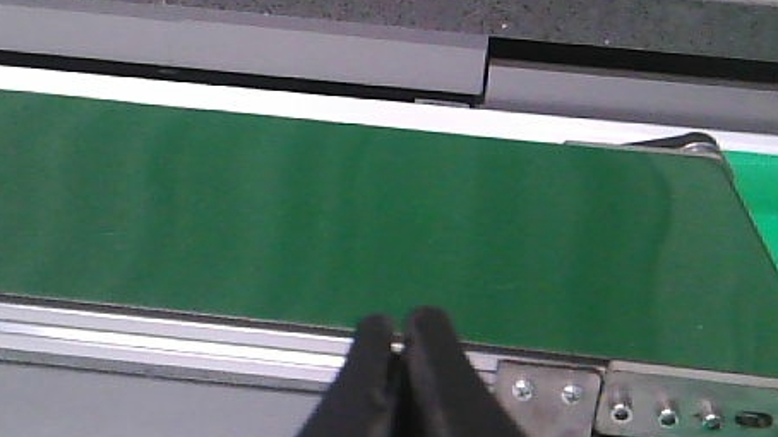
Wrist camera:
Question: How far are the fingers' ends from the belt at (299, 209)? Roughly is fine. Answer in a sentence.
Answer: The separation between the fingertips and the belt at (299, 209) measures 23 centimeters.

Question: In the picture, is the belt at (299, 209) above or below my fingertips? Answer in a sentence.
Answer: The belt at (299, 209) appears above the fingertips in the picture.

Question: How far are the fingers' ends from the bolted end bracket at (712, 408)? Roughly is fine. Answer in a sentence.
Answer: The separation between the fingertips and the bolted end bracket at (712, 408) measures 19 centimeters.

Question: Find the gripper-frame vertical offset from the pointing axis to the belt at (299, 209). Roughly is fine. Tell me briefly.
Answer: The gripper should go 7 centimeters down.

